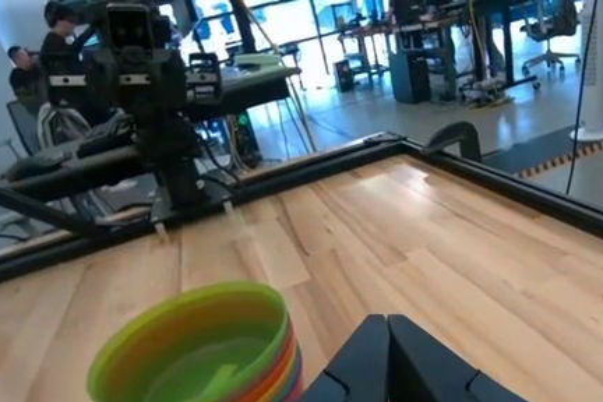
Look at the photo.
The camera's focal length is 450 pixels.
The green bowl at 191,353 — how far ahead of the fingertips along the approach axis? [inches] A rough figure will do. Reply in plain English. Measured along the approach axis, the fingertips are short of the green bowl at 191,353 by 7 in.
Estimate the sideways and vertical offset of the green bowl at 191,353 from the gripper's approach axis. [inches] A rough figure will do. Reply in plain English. The alignment correction needed for the green bowl at 191,353 in the gripper's own frame is 5 in left and 5 in down.
